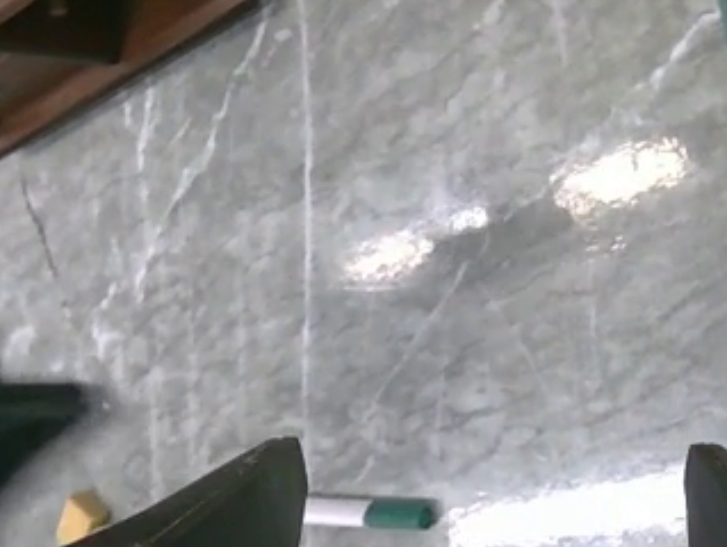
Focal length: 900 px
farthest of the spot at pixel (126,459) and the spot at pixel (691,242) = The spot at pixel (126,459).
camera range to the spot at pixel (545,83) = 0.346 meters.
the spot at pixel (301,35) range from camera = 0.414 meters.
